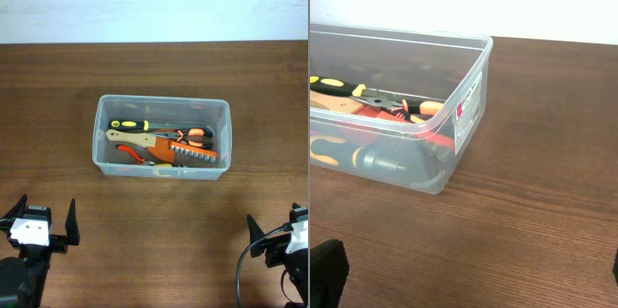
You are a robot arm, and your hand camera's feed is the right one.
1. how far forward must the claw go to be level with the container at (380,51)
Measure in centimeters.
approx. 34.0 cm
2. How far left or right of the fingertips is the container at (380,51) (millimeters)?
143 mm left
